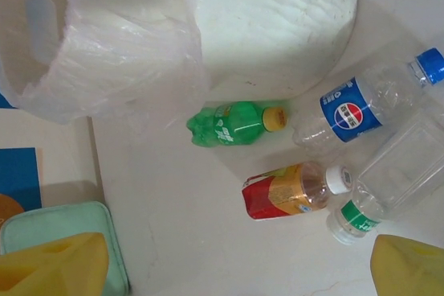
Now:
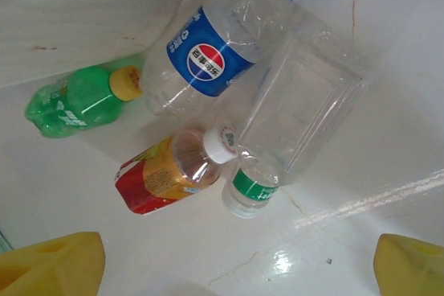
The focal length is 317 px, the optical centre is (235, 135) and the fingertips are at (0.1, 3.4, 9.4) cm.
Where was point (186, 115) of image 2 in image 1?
[319, 150]
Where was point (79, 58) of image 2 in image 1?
[258, 93]
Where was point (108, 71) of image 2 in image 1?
[260, 107]
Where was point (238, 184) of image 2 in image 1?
[346, 212]
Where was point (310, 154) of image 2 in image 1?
[410, 204]
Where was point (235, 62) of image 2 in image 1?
[370, 120]
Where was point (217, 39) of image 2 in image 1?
[362, 102]
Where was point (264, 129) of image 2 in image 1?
[378, 175]
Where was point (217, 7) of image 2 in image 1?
[368, 82]
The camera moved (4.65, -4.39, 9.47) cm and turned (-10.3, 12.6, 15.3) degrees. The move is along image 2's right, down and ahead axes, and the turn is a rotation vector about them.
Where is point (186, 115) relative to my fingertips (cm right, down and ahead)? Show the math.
Same point in image 1: (319, 150)
Lens distortion: small
Corrected for the turn = (319, 150) rotated by (10.3, -12.6, -15.3) degrees = (242, 80)
Shift in x = 242 − 186 = 56 px
Pixels from centre = 242 − 235 = 7 px
Depth = (focal length × move right − pixels from centre × move ahead) ÷ shift = (317 × 4.65 − 7 × 9.47) ÷ 56 = (1474.05 − 66.29) ÷ 56 = 1407.76 ÷ 56 = 25.1 cm
Right of the camera = (x − centre x) × depth ÷ focal length = (186 − 235) × 25.1 ÷ 317 = -3.9 cm
Down from the camera = (y − centre y) × depth ÷ focal length = (115 − 135) × 25.1 ÷ 317 = -1.6 cm
From the fingertips = (right, down, depth) − fingertips = (-3.9, -1.6, 25.1) − (0.1, 3.4, 9.4) = (-4.0, -5.0, 15.7) cm
Between the fingers? no
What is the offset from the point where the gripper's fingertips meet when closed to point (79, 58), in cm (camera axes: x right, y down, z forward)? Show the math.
Same point in image 1: (258, 93)
Lens distortion: small
Corrected for the turn = (258, 93) rotated by (10.3, -12.6, -15.3) degrees = (167, 37)
Shift in x = 167 − 79 = 88 px
Pixels from centre = 167 − 235 = -68 px
Depth = (focal length × move right − pixels from centre × move ahead) ÷ shift = (317 × 4.65 − (-68) × 9.47) ÷ 88 = (1474.05 − (-643.96)) ÷ 88 = 2118.01 ÷ 88 = 24.1 cm
Right of the camera ≈ -12.1 cm
Down from the camera ≈ -5.9 cm
From the fingertips = (right, down, depth) − fingertips = (-12.1, -5.9, 24.1) − (0.1, 3.4, 9.4) = (-12.2, -9.3, 14.7) cm
Between the fingers? no
